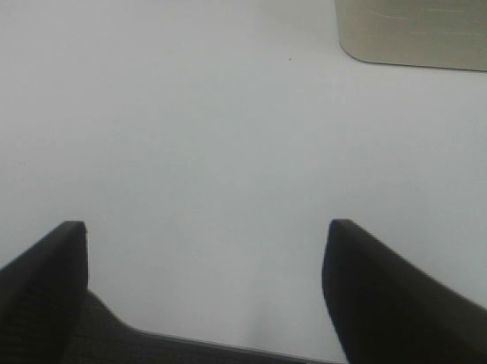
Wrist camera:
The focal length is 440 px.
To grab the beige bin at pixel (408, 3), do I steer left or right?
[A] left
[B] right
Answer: B
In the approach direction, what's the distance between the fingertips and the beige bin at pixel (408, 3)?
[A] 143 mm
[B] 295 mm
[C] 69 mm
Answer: B
